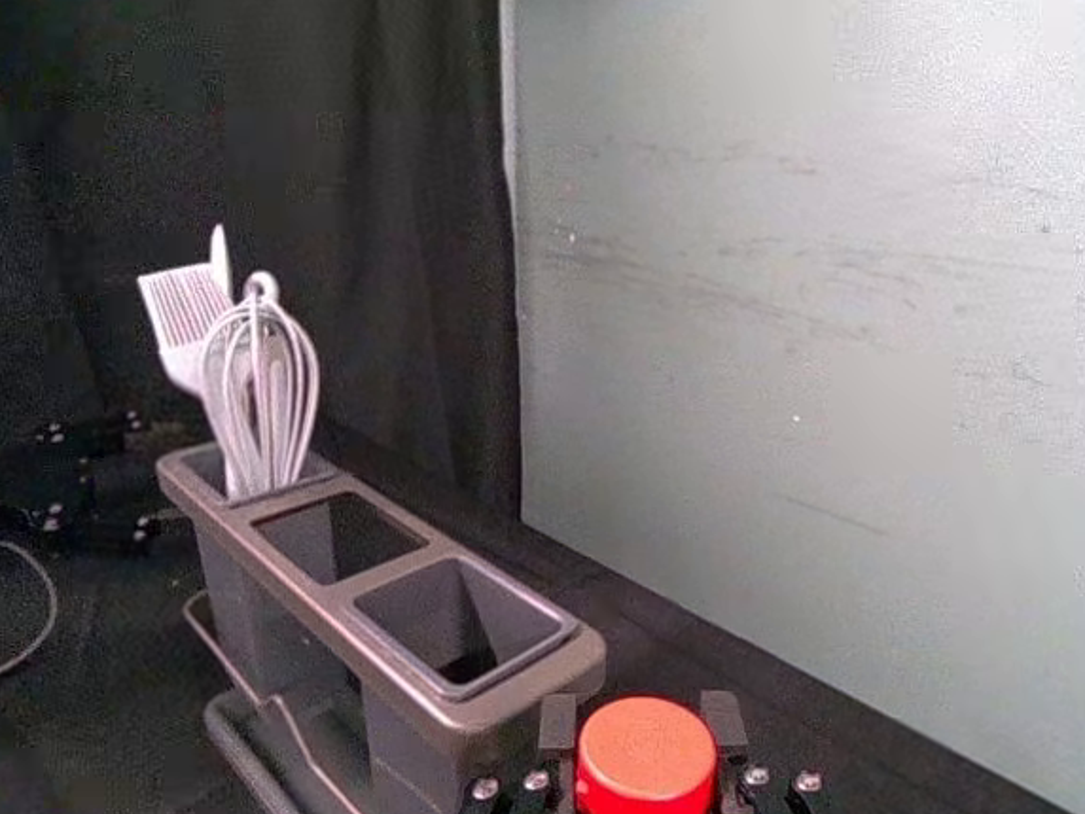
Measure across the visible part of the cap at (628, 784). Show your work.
Real span ≈ 2.6 cm
Endpoints: (574, 784), (716, 784)
Span in pixels = 716 - 574 = 142 px
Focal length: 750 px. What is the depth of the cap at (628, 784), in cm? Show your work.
Distance = focal length · real span / span in pixels = 750 · 2.6 / 142 = 13.7 cm
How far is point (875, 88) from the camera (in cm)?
62.0
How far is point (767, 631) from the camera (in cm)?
86.1
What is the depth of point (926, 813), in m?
0.37
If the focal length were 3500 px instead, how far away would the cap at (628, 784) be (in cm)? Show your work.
Distance = focal length · real span / span in pixels = 3500 · 2.6 / 142 = 64.1 cm
